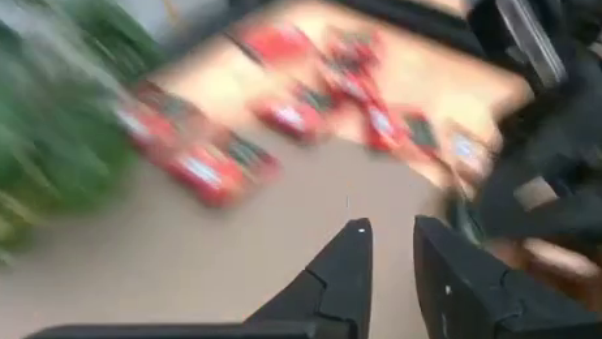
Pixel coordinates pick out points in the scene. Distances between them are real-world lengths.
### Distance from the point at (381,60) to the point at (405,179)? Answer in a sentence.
A straight line from the point at (405,179) to the point at (381,60) would be 18.9 centimeters long.

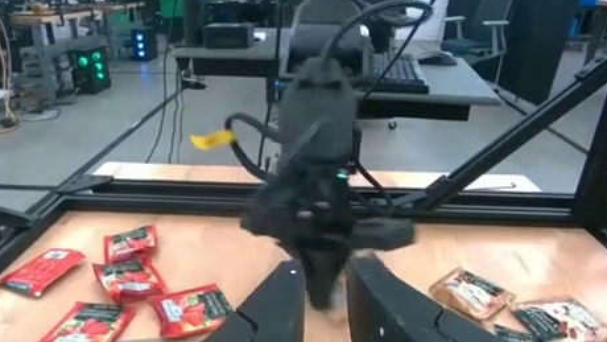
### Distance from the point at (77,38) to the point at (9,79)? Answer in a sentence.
A straight line from the point at (9,79) to the point at (77,38) would be 99.2 centimeters long.

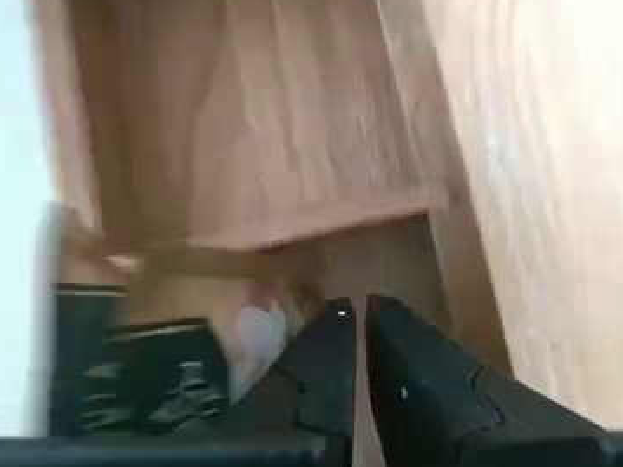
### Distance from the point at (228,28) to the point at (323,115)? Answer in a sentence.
A straight line from the point at (323,115) to the point at (228,28) would be 3.9 centimeters long.

